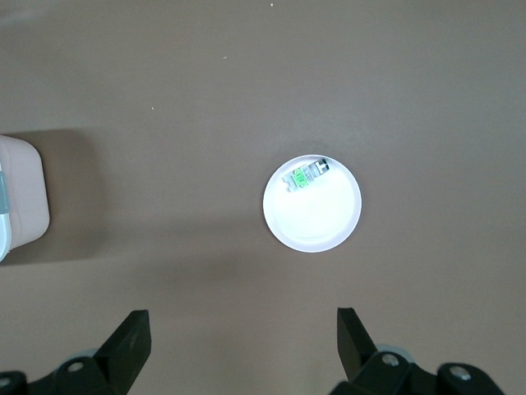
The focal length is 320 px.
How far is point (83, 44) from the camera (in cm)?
59.5
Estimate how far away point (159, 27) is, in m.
0.59
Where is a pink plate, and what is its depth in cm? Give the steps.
Location: (316, 222)
Edges: (263, 203), (361, 203)
Size in the image = 361 - 263 = 98 px
Real size ≈ 18.4 cm
Depth = focal length × real size / size in the image = 320 × 18.4 / 98 = 60.1 cm
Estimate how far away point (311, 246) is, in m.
0.61
